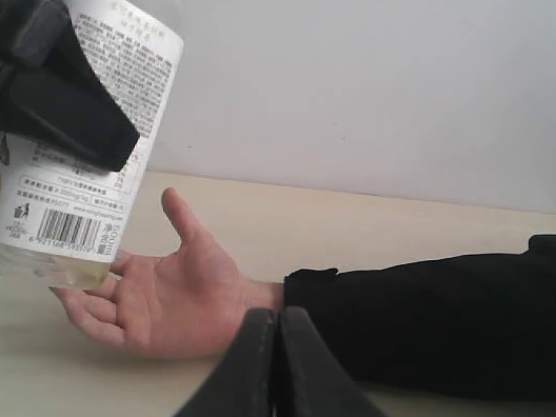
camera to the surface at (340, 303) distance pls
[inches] The depth is 14.2 inches.
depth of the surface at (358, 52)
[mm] 625 millimeters from the camera.
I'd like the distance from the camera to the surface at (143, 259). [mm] That's 377 millimeters.
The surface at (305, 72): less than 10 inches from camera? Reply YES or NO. NO
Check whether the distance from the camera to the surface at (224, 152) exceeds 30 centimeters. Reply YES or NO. YES
